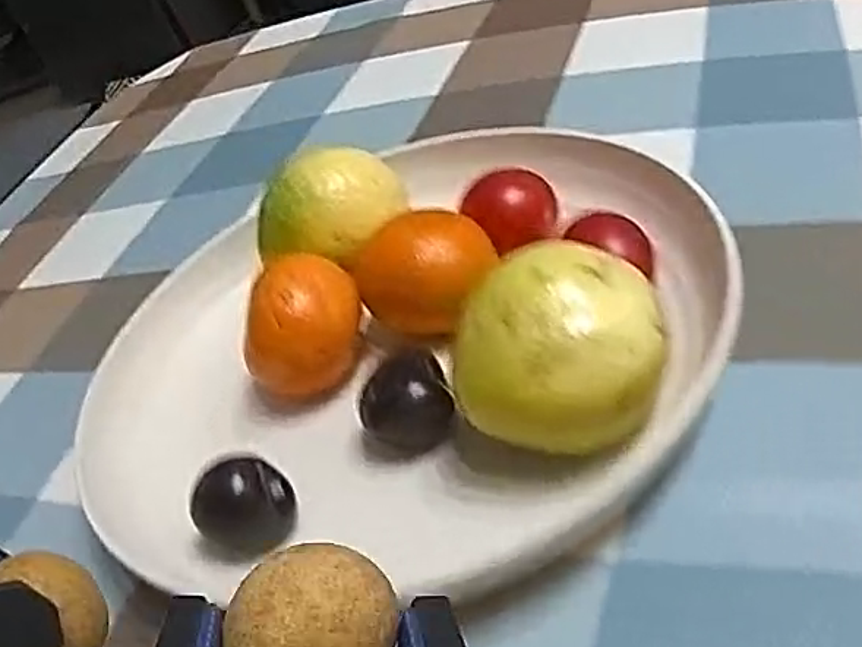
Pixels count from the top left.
Seen from the camera, is the motion right or left when the hand shifts sideways from where the pale yellow-green fruit near column 559, row 347 is to where the small tan fruit near column 56, row 578 is?
Answer: left
Cutting the print down the middle and keeping only the right piece, would you still have most of the small tan fruit near column 56, row 578?
Answer: no
